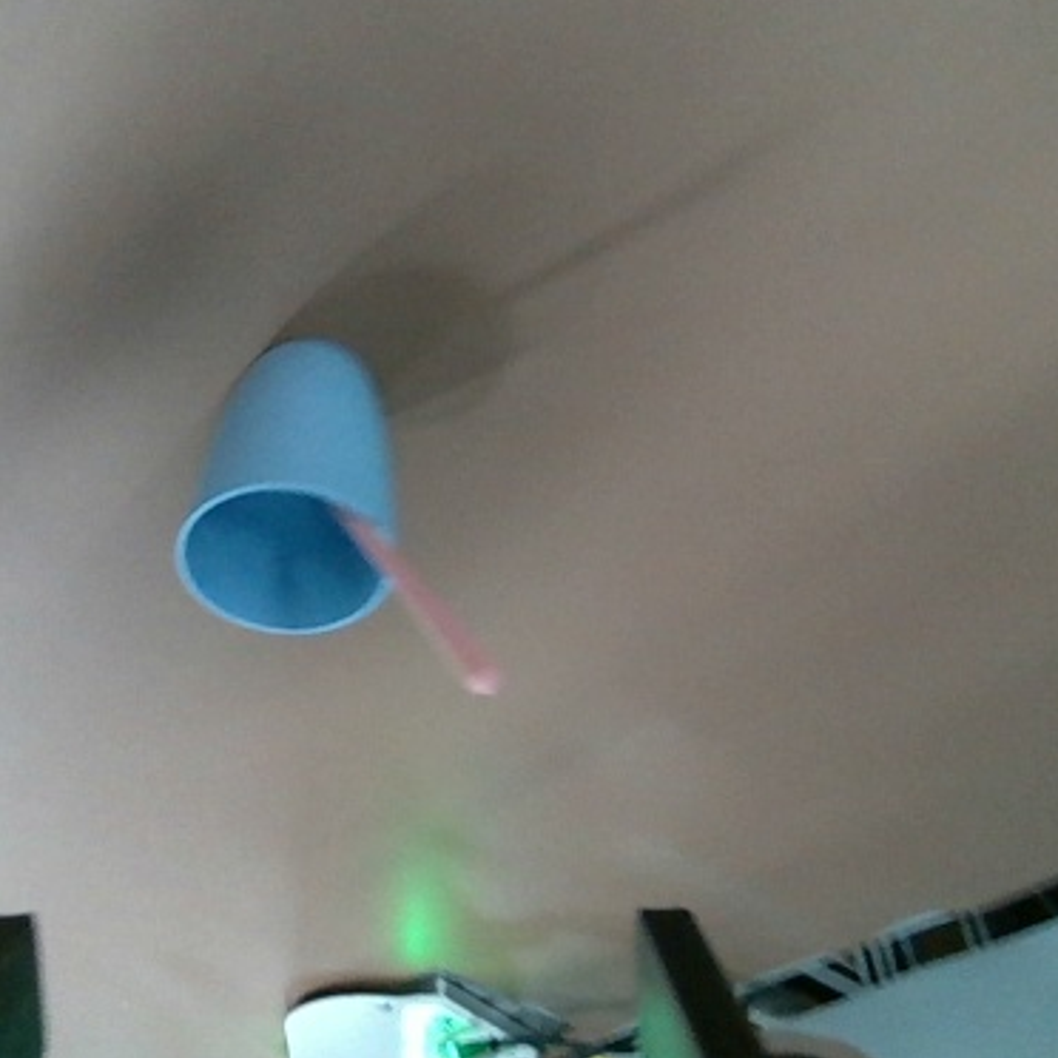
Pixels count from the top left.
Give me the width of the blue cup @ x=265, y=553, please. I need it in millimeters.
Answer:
Just about 73mm.
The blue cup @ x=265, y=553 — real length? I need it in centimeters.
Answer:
Approximately 11.6cm.
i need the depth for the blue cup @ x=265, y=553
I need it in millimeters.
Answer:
About 439mm.
